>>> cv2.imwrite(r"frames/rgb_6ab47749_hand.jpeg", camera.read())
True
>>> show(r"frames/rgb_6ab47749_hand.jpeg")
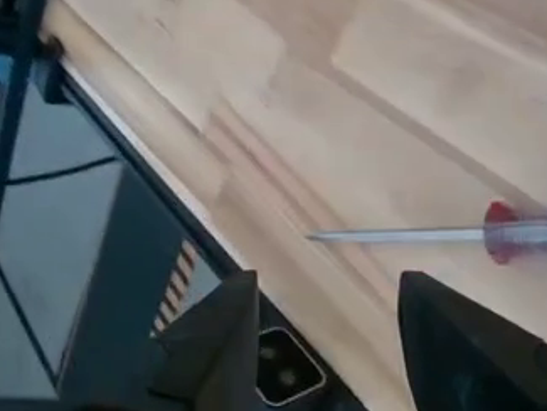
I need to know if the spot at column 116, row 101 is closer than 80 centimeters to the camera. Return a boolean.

True

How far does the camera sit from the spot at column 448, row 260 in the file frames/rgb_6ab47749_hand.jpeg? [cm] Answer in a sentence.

Looking through the camera, the spot at column 448, row 260 in the file frames/rgb_6ab47749_hand.jpeg is about 25.1 centimeters away.

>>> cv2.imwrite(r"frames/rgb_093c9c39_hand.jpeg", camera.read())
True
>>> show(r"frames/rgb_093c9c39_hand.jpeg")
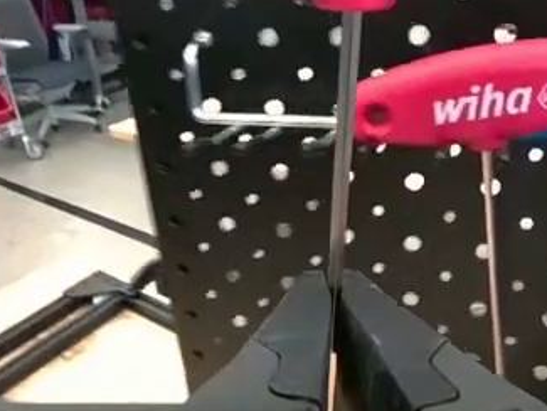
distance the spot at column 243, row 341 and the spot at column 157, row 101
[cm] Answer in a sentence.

The real-world distance between the spot at column 243, row 341 and the spot at column 157, row 101 is approximately 11.7 centimeters.

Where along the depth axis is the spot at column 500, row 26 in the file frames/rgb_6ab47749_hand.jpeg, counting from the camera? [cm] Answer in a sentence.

The distance between the lens and the spot at column 500, row 26 in the file frames/rgb_6ab47749_hand.jpeg is 22.7 centimeters.

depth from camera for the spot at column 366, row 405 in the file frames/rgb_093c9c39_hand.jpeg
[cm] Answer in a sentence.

The camera sees the spot at column 366, row 405 in the file frames/rgb_093c9c39_hand.jpeg at a depth of 7.8 centimeters.

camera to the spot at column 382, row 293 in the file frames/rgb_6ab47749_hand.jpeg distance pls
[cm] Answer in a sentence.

The estimated depth of the spot at column 382, row 293 in the file frames/rgb_6ab47749_hand.jpeg from the camera is 27.7 centimeters.

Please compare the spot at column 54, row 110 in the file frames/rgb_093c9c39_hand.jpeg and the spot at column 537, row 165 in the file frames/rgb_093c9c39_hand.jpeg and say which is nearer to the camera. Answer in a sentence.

Of the two, the spot at column 54, row 110 in the file frames/rgb_093c9c39_hand.jpeg and the spot at column 537, row 165 in the file frames/rgb_093c9c39_hand.jpeg, the one nearest the camera is the spot at column 537, row 165 in the file frames/rgb_093c9c39_hand.jpeg.

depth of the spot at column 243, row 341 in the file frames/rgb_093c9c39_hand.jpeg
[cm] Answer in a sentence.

In camera coordinates, the spot at column 243, row 341 in the file frames/rgb_093c9c39_hand.jpeg has a depth of 25.7 centimeters.

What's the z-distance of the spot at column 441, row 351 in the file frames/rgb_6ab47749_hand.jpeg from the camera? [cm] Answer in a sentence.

Measured from the camera, the spot at column 441, row 351 in the file frames/rgb_6ab47749_hand.jpeg is 8.3 centimeters away.

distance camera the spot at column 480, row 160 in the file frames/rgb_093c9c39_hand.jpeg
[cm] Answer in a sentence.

The camera is separated from the spot at column 480, row 160 in the file frames/rgb_093c9c39_hand.jpeg by 17.9 centimeters.

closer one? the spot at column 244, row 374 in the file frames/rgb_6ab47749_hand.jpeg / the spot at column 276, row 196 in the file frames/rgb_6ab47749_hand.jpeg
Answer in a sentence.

In the comparison between the spot at column 244, row 374 in the file frames/rgb_6ab47749_hand.jpeg and the spot at column 276, row 196 in the file frames/rgb_6ab47749_hand.jpeg, the closer to the camera is the spot at column 244, row 374 in the file frames/rgb_6ab47749_hand.jpeg.

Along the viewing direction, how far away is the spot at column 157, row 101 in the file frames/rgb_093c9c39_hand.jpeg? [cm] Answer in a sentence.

Relative to the camera, the spot at column 157, row 101 in the file frames/rgb_093c9c39_hand.jpeg sits at a depth of 21.5 centimeters.

